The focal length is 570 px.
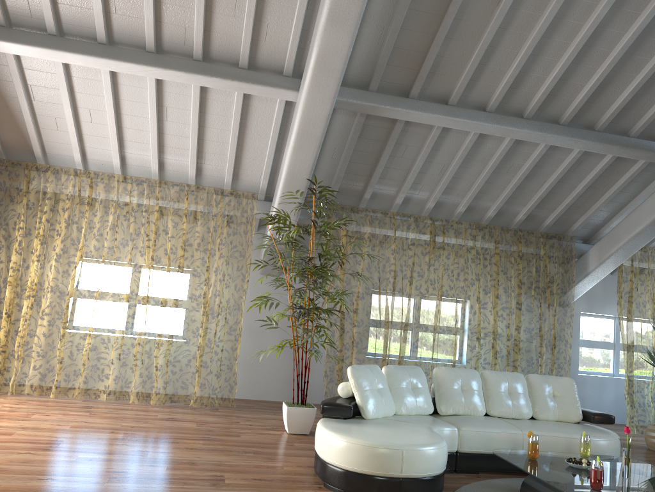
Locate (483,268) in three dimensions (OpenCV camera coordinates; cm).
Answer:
(350, 51, 1268)

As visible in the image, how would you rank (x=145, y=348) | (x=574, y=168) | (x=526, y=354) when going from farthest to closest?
(x=145, y=348), (x=526, y=354), (x=574, y=168)

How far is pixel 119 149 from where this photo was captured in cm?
637

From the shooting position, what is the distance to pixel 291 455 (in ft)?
15.3

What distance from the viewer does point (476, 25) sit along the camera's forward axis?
5.12m

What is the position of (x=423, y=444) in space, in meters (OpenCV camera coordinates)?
(0.64, 1.32, 3.78)

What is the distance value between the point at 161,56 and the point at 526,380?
459cm

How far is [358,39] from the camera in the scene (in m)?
5.24

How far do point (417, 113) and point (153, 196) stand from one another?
9801 mm

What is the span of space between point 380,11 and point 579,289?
16.9 feet

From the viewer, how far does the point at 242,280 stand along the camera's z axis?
13.2m

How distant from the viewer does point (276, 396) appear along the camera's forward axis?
24.7 ft

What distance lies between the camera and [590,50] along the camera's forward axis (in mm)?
5356

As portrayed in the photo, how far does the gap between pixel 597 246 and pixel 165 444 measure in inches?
235

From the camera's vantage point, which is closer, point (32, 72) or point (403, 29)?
point (403, 29)

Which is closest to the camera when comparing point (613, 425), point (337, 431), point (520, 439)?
point (337, 431)

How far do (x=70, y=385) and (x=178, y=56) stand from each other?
10.8 metres

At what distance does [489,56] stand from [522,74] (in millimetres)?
442

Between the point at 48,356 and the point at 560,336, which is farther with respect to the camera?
the point at 48,356

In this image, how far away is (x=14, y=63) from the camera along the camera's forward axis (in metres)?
5.36

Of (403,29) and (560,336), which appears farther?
(560,336)

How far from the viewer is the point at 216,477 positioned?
3852mm

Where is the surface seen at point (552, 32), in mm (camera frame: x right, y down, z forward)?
(2054, -1949, 5183)
